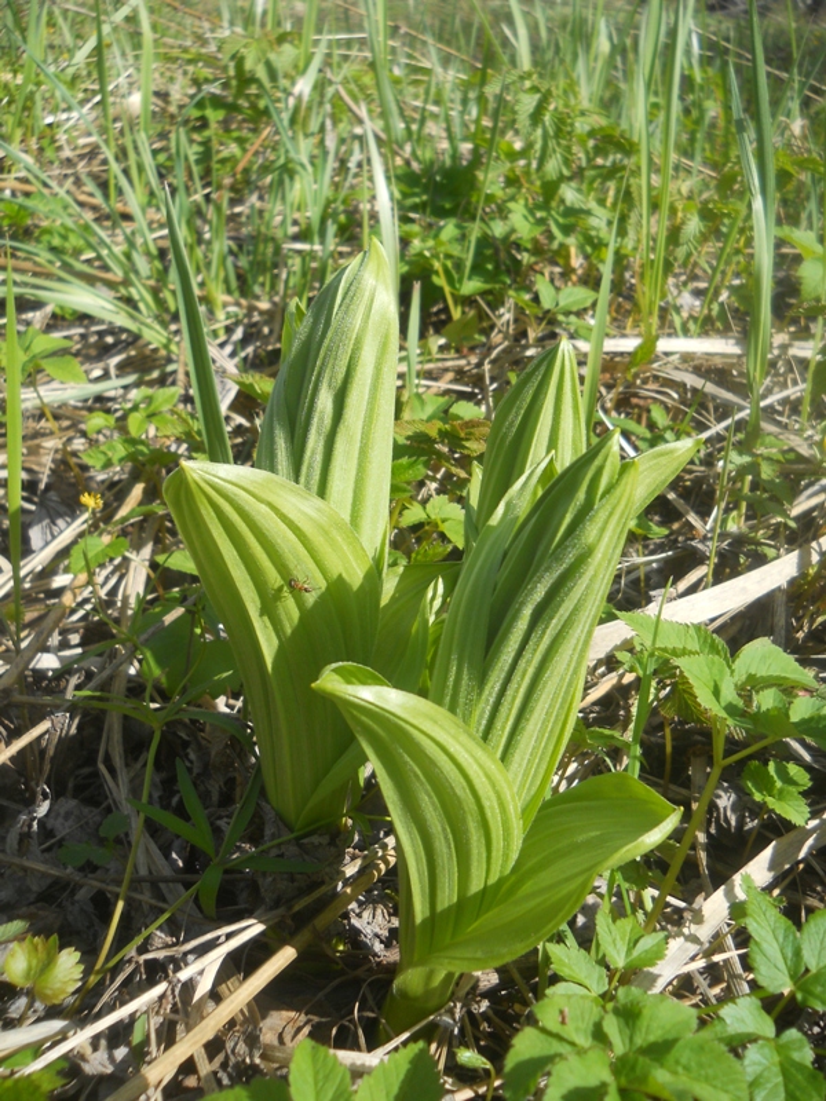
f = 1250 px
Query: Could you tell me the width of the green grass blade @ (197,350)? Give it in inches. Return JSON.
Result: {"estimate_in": 0.3}
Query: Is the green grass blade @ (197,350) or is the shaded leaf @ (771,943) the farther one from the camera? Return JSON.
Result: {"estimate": "green grass blade"}
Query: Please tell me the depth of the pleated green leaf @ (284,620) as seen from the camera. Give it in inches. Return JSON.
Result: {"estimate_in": 14.9}
